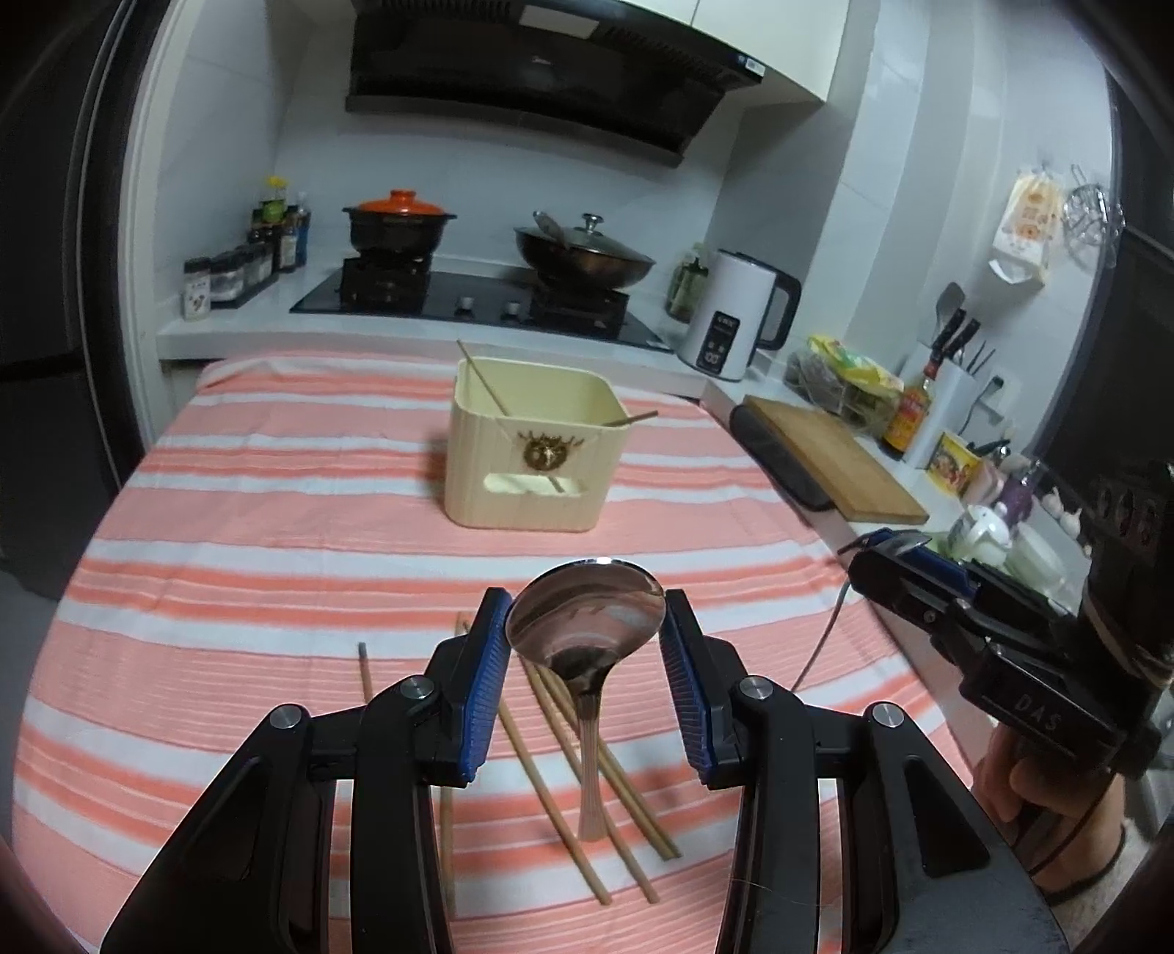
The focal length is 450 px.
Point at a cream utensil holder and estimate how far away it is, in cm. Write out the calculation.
Pixel: (536, 468)
Edge pixels: (448, 439), (619, 457)
Size in pixels = √((619 − 448)² + (457 − 439)²) = 172 px
Real size ≈ 15.7 cm
Distance = focal length × real size / size in pixels = 450 × 15.7 / 172 = 41.1 cm
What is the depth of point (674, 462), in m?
0.630
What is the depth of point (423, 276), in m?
0.836
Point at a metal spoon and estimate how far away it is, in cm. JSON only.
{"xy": [585, 614], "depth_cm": 10.6}
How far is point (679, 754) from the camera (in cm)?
28.5
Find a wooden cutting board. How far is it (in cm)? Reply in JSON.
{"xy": [850, 475], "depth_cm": 58.1}
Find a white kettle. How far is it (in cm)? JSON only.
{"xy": [727, 326], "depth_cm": 77.8}
